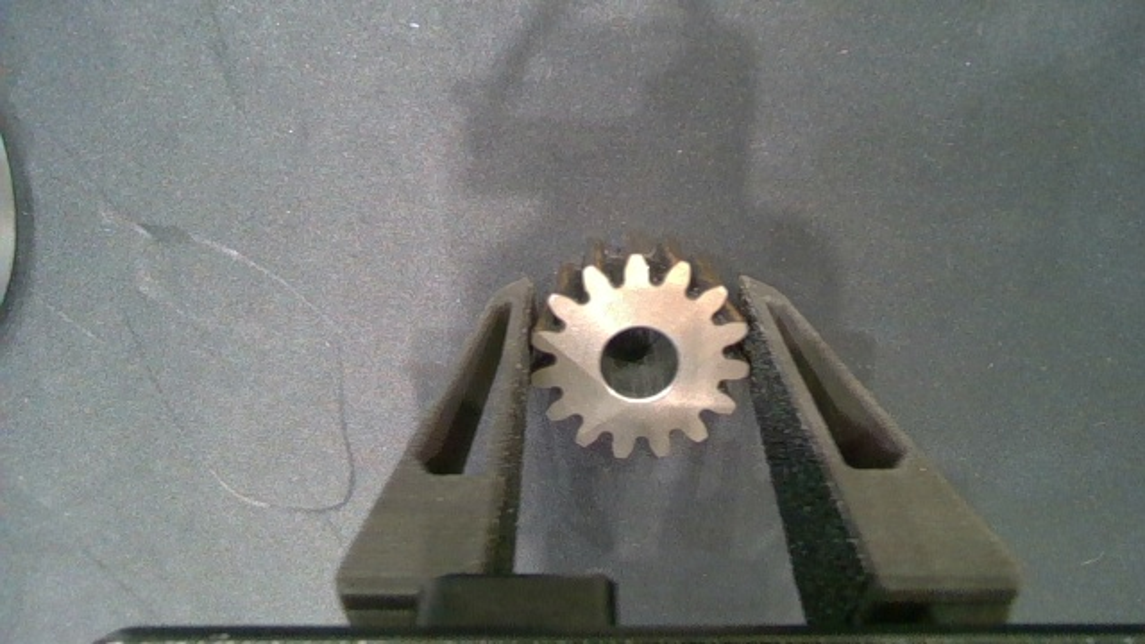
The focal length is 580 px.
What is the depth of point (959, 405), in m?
0.137
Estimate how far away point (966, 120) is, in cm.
11.5
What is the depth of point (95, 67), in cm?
11.8
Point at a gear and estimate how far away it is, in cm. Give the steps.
Location: (637, 372)
Endpoints: (640, 254), (640, 435)
Apparent size = 435 - 254 = 181 px
Physical size ≈ 3.6 cm
Depth = focal length · physical size / apparent size = 580 · 3.6 / 181 = 11.5 cm
